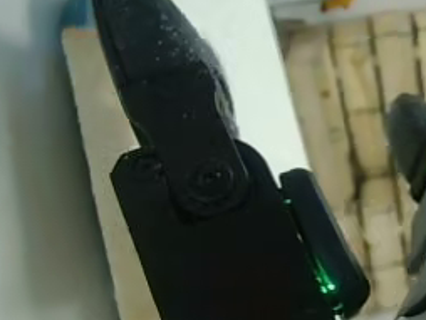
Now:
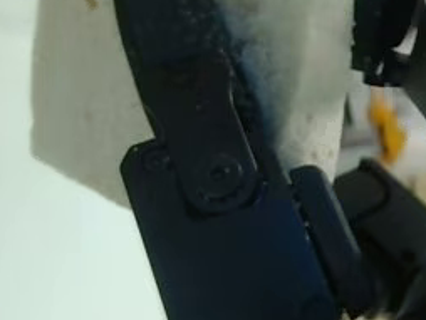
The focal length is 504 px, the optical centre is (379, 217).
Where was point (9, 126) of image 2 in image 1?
out of view
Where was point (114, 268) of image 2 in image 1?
[274, 115]
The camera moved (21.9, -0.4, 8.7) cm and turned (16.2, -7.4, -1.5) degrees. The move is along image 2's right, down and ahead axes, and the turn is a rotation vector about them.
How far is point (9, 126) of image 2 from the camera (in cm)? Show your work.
In image 1: out of view, so can't triangulate
Estimated depth: about 39.3 cm
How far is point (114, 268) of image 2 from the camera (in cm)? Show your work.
In image 1: (274, 115)
Lens distortion: small
Corrected for the turn = (274, 115) rotated by (-16.2, 7.4, 1.5) degrees = (343, 258)
Shift in x = 343 - 114 = 229 px
Pixels from centre = 343 - 379 = -36 px
Depth = (focal length * move right - pixels from centre * move ahead) / shift = (504 * 21.9 - (-36) * 8.7) / 229 = (11037.6 - (-313.2)) / 229 = 11350.8 / 229 = 49.6 cm
